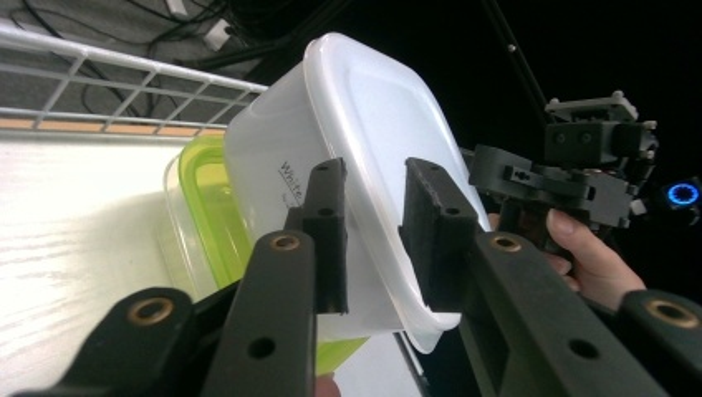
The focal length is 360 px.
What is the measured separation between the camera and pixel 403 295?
0.433ft

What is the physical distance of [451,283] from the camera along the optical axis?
8.4 cm

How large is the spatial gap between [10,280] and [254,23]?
1863mm

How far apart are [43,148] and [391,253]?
0.489ft

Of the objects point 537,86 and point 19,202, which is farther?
point 537,86

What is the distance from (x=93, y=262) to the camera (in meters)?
0.146

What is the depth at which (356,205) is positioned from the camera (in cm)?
12.2

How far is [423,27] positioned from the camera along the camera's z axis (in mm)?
1321

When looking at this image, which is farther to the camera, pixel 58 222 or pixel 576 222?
pixel 576 222

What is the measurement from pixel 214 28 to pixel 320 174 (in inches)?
65.70

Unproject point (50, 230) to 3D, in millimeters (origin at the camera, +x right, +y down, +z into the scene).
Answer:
(-117, 12, 139)

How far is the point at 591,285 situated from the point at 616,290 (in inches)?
0.58

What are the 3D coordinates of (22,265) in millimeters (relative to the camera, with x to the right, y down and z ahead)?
(-118, 24, 128)

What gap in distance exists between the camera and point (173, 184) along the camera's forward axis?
140 mm

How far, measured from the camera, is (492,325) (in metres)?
0.068

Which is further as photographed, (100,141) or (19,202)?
(100,141)

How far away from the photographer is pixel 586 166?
9.82 inches
